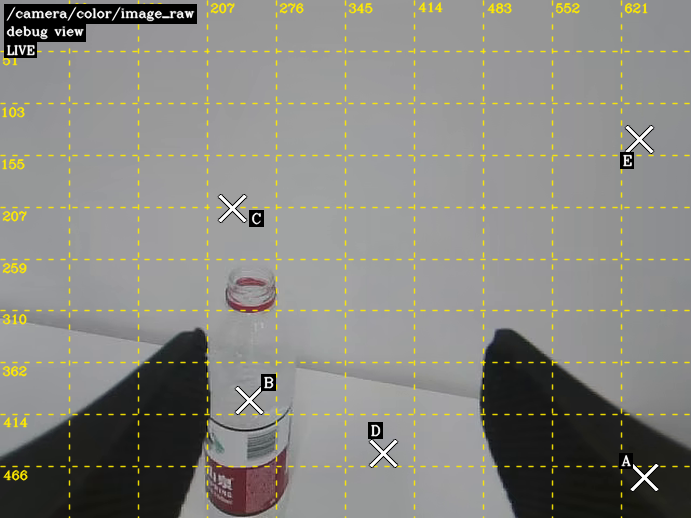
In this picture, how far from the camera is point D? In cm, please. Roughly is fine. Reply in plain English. Depth: 50 cm.
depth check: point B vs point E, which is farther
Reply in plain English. I think point E.
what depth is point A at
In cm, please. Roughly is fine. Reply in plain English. Estimated at 7 cm.
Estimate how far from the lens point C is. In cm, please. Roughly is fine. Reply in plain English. Roughly 52 cm.
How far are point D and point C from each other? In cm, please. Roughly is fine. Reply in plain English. 28 cm
